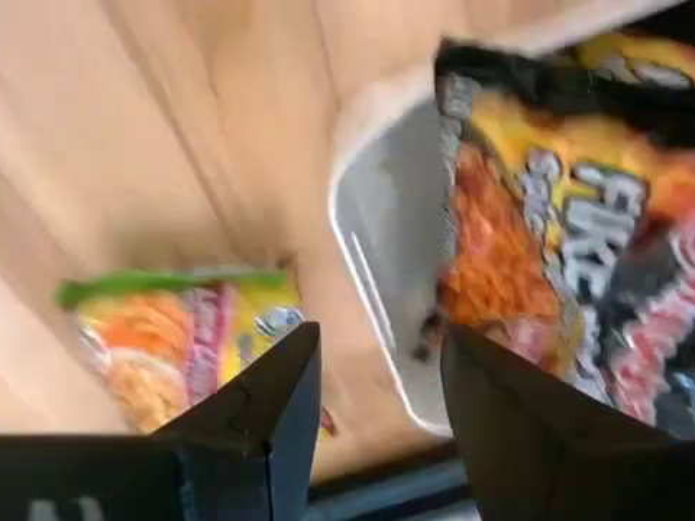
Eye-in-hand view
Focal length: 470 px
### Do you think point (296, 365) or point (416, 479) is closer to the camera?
Point (296, 365)

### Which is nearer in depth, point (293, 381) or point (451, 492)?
Point (293, 381)

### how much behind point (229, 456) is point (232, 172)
17.1 cm

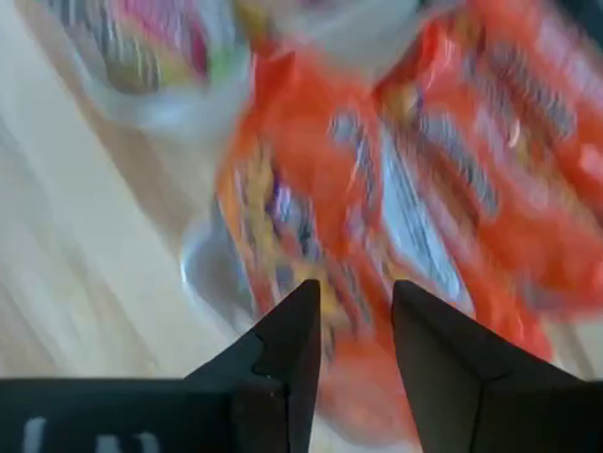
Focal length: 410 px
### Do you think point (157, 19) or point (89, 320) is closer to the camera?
Point (157, 19)

